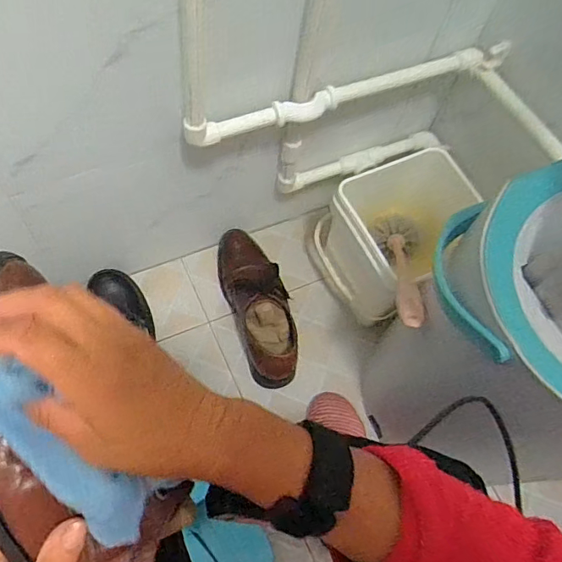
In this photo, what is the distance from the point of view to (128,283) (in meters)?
0.81

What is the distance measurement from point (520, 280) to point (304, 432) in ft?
0.92

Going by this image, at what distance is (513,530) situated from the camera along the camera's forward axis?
0.881 ft

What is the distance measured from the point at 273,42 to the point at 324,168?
28.0cm

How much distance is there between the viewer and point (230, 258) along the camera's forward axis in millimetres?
870

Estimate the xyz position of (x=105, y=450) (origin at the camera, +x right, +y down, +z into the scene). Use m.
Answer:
(-0.088, 0.085, 0.234)

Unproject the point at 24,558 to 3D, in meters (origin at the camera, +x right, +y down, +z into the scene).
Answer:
(-0.142, 0.154, 0.247)

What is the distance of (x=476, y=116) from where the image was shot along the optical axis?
2.690 feet

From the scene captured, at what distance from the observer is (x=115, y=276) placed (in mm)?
787

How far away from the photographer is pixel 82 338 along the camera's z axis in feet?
0.77

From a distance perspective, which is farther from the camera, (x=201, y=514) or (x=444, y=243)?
(x=444, y=243)

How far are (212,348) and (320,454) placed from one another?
574mm

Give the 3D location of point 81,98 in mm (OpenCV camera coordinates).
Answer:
(-229, -207, 565)

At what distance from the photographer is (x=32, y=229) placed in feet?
2.10

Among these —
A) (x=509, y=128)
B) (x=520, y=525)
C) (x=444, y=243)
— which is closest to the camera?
(x=520, y=525)

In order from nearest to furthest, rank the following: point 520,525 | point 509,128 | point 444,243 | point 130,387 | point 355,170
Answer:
point 130,387
point 520,525
point 444,243
point 509,128
point 355,170

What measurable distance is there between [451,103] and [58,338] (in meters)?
0.80

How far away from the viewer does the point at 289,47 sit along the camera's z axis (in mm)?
614

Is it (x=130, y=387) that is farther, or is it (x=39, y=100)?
(x=39, y=100)

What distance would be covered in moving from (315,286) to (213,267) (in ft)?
0.59

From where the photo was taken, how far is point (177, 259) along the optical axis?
2.854ft

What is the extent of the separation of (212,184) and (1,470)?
590 millimetres

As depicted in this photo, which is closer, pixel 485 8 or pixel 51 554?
pixel 51 554
